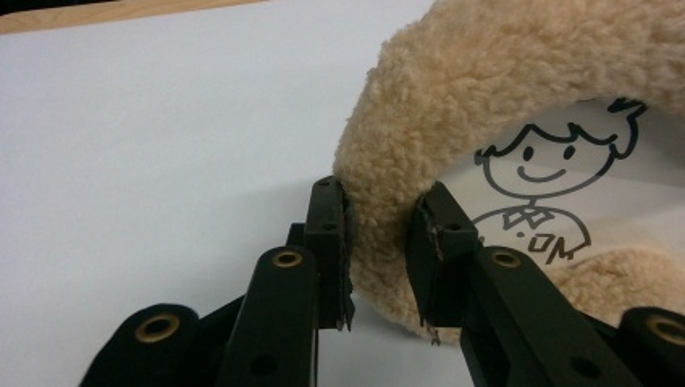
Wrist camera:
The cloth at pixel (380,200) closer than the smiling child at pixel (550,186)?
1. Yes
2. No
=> 1. Yes
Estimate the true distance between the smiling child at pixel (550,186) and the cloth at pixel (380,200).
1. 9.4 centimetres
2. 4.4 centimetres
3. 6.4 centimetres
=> 3. 6.4 centimetres
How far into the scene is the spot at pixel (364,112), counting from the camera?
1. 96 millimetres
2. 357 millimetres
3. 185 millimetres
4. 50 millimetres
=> 1. 96 millimetres
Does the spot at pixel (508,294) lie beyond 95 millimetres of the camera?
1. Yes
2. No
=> 2. No
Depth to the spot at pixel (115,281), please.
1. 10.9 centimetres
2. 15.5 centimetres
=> 2. 15.5 centimetres
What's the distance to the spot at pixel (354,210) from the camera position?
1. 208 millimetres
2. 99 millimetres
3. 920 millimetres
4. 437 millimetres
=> 2. 99 millimetres
